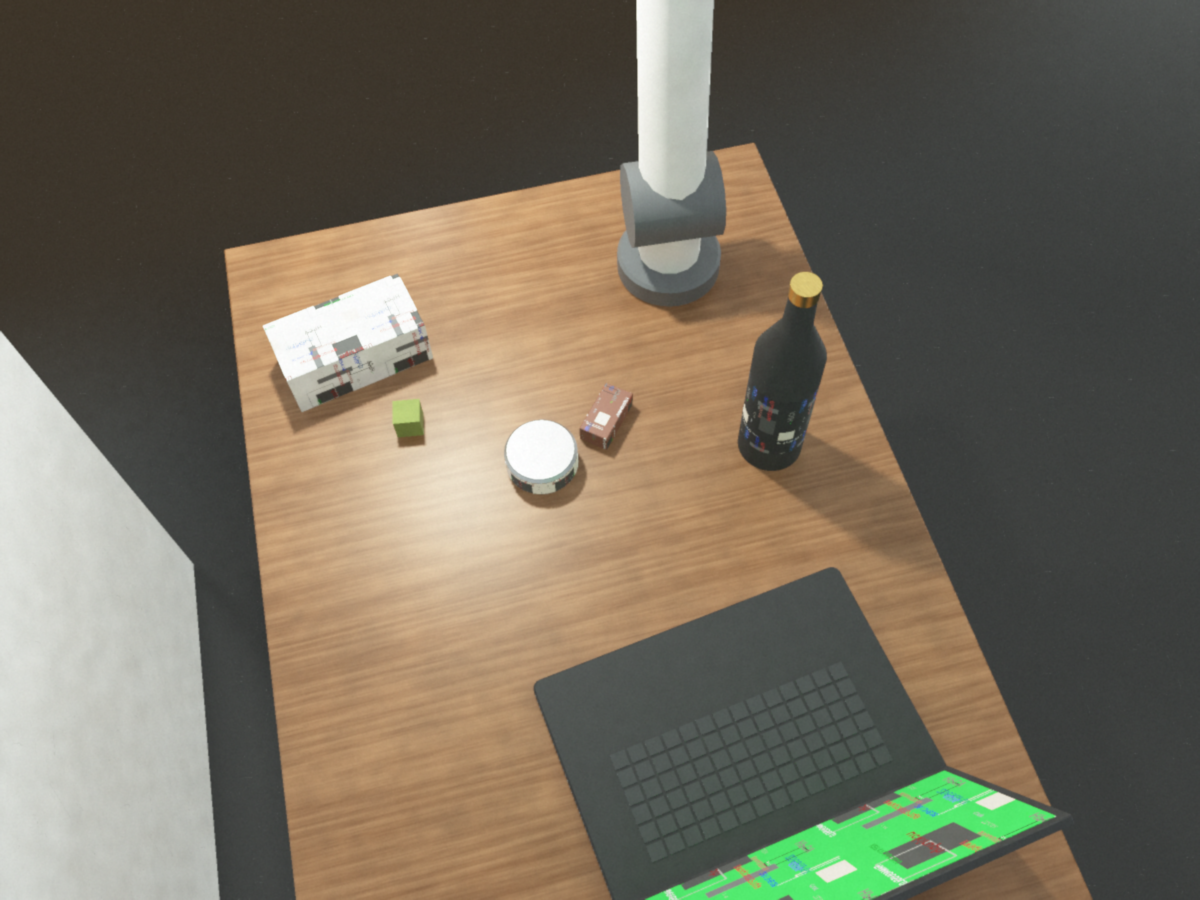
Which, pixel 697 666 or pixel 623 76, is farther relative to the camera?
pixel 623 76

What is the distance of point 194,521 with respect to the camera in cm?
224.5

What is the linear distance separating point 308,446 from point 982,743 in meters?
0.822

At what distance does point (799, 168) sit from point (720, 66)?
0.399 meters

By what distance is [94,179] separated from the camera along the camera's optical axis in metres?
2.714

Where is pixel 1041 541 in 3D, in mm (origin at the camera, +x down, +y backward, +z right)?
(181, -2191, 875)

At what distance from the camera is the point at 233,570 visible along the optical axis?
86.20 inches

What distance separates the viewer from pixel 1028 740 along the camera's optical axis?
78.63 inches

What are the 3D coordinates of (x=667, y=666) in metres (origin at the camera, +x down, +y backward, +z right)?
(0.228, -1.167, 0.071)

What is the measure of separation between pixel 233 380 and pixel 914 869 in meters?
1.912

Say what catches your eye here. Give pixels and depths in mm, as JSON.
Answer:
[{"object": "block", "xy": [408, 418], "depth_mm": 1301}]

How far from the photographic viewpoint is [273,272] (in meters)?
1.454

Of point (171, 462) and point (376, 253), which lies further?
point (171, 462)

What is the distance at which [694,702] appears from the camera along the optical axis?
1147 millimetres

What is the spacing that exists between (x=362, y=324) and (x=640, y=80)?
431 millimetres

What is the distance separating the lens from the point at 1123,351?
94.96 inches

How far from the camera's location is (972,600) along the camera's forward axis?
6.995 ft

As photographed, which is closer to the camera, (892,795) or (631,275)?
(892,795)
